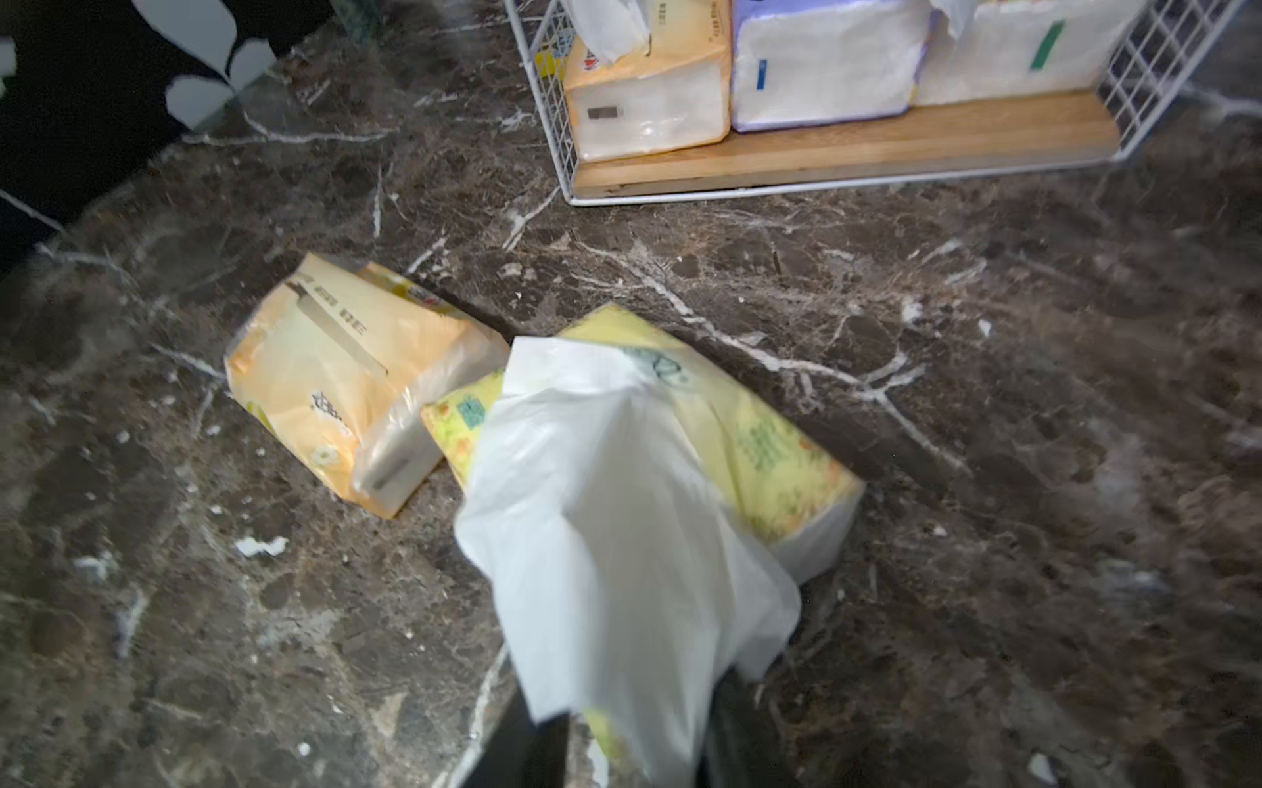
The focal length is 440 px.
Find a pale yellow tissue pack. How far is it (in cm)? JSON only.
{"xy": [352, 346], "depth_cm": 19.5}
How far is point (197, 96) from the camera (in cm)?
50.4
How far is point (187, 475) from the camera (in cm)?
25.4
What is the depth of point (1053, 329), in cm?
19.7
